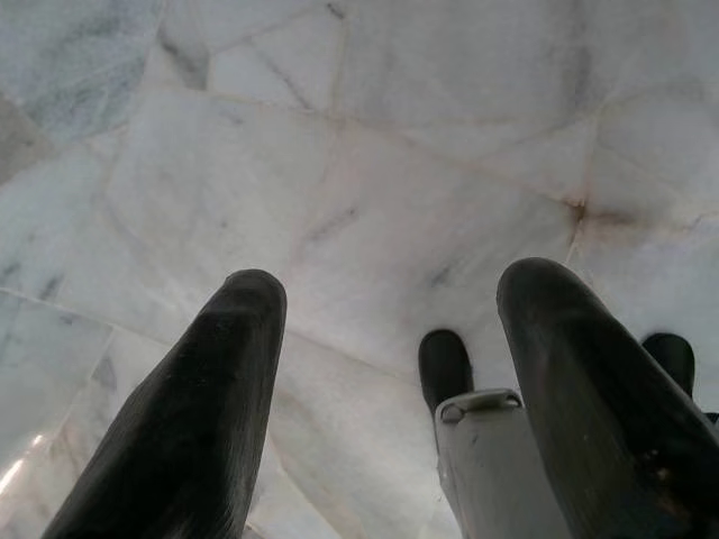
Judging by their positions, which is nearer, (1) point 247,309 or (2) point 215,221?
(1) point 247,309

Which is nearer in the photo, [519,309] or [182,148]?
[519,309]

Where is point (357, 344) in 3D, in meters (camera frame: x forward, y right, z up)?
(0.657, -0.004, -0.107)

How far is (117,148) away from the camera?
701 millimetres

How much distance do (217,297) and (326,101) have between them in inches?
25.16

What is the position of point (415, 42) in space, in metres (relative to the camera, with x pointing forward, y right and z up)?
(0.663, 0.079, 0.333)

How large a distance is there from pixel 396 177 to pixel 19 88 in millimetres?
608

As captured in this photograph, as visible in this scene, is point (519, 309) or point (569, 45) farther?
point (569, 45)

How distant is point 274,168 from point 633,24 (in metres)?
0.553

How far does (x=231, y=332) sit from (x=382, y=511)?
2.196 feet

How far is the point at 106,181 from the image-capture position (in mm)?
700

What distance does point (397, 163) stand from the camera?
0.660 metres

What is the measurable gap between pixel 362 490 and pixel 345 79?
597 mm

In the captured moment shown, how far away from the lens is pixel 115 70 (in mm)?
704

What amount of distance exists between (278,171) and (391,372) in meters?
0.337

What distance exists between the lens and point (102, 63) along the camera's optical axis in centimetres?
70.6

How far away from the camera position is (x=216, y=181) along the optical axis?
2.249ft

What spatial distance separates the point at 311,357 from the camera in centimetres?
66.2

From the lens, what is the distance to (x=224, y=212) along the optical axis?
2.241ft

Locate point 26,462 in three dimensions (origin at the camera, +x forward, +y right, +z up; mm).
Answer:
(698, -511, -294)

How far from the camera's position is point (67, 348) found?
0.698 metres
